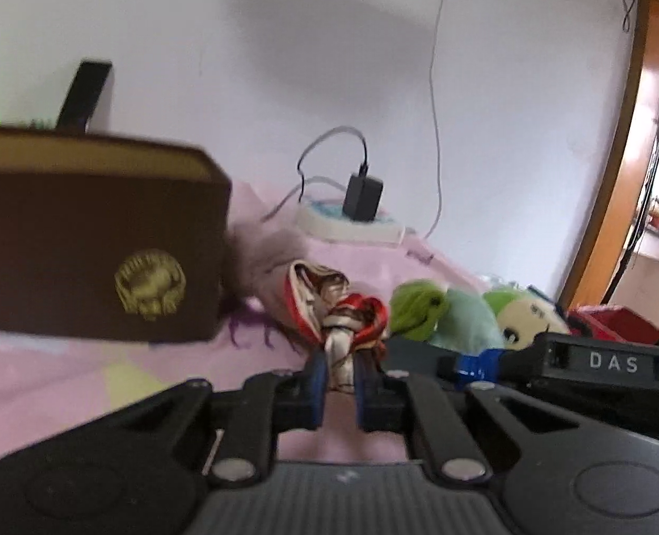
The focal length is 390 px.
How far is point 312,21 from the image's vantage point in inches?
27.08

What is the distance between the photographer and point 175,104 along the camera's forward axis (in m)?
0.68

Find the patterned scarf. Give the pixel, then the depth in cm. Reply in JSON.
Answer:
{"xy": [338, 358], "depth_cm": 13.2}

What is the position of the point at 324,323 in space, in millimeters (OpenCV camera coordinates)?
(-2, 21, 143)

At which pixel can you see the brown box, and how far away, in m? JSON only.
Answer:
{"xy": [65, 248], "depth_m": 0.182}

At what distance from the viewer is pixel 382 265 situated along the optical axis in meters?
0.51

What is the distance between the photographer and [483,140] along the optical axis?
0.94 m

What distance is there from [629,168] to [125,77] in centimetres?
162.9

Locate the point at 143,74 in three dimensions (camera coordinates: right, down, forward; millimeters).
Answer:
(-363, -366, 628)

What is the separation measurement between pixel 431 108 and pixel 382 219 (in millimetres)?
416

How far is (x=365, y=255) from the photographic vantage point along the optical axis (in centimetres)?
53.6

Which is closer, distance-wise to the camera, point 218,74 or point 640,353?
point 640,353

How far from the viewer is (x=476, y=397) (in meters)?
0.09

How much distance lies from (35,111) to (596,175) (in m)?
1.67

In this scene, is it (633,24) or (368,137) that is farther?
(633,24)

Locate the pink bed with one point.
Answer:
(12, 384)

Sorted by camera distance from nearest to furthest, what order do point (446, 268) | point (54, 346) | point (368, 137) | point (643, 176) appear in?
1. point (54, 346)
2. point (446, 268)
3. point (368, 137)
4. point (643, 176)

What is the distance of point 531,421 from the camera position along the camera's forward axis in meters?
0.08

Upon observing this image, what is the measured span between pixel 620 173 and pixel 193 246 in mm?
1510

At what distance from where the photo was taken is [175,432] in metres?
0.07
